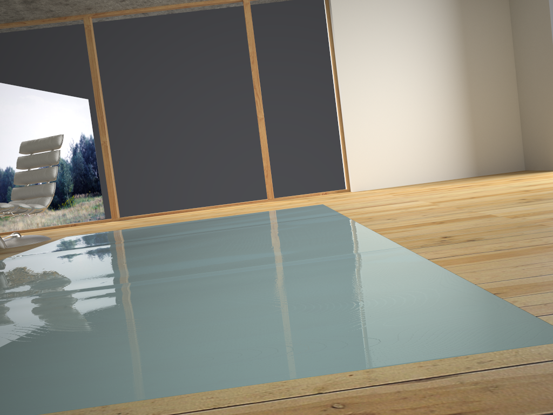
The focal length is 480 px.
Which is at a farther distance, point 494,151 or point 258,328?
point 494,151

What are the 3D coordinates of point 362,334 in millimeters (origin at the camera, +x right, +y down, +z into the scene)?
(195, 321, 1091)

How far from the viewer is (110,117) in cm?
569

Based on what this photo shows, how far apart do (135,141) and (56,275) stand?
3532mm

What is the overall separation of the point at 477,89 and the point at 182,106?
11.5ft

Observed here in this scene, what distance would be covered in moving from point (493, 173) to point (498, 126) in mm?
563

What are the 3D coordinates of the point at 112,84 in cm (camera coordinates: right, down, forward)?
(-195, -129, 567)

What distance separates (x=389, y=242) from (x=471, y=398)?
1.43 metres

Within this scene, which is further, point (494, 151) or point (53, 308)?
point (494, 151)

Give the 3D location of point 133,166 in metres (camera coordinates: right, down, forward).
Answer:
(-1.71, -0.32, 5.73)

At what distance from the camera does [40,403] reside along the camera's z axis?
3.07 ft

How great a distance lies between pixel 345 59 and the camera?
5617mm

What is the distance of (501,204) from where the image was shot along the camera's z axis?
2.99 meters

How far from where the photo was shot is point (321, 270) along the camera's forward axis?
177cm

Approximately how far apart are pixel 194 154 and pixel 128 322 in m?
4.45

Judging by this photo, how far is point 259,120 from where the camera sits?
574cm

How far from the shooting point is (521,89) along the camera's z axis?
562cm

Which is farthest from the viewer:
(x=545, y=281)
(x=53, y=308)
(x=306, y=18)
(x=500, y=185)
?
(x=306, y=18)

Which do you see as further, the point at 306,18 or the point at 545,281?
the point at 306,18

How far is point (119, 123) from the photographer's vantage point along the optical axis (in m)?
5.70

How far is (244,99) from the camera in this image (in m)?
5.74

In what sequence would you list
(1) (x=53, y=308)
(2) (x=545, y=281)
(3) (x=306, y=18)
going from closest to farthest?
(2) (x=545, y=281) → (1) (x=53, y=308) → (3) (x=306, y=18)

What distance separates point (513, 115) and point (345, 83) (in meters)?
2.06
